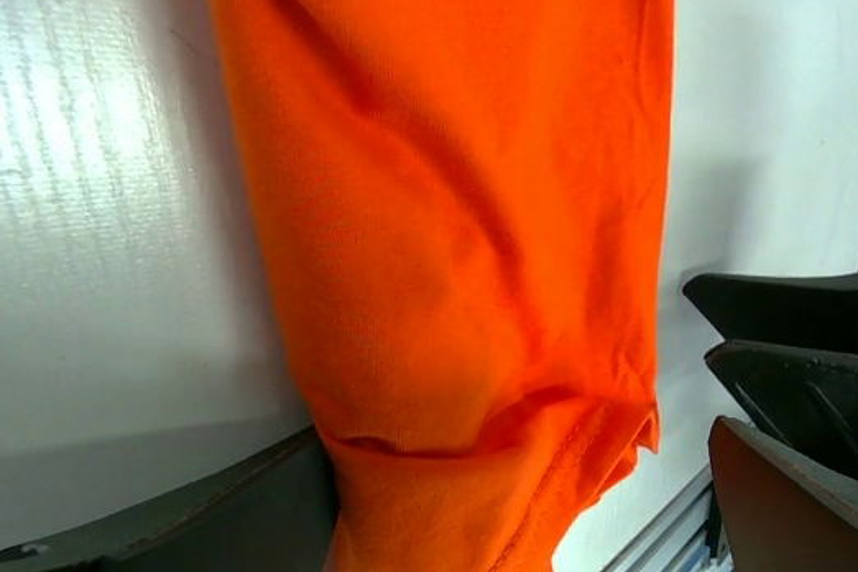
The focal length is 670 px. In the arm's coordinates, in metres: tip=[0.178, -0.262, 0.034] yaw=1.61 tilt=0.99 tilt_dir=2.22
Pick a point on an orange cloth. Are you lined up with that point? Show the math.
Orange cloth: at (451, 117)
Where the gripper would land, going straight down: (467, 421)
Offset right in the image ≈ 0.000 m
Offset up in the image ≈ 0.067 m
Image right, in the arm's axes = (cos(yaw), sin(yaw)) = (cos(1.61), sin(1.61)) = (-0.039, 0.999)
Image up, in the arm's axes = (-sin(yaw), cos(yaw)) = (-0.999, -0.039)
Move = offset right · image right + offset up · image up = 0.000 · (-0.039, 0.999) + 0.067 · (-0.999, -0.039) = (-0.067, -0.003) m
Goal = tip + move = (0.178, -0.262) + (-0.067, -0.003) = (0.111, -0.265) m
Length of the move = √((-0.067)² + (-0.003)²) = 0.067 m
Lined up (within 0.02 m)? 0.067 ≥ 0.02, so no
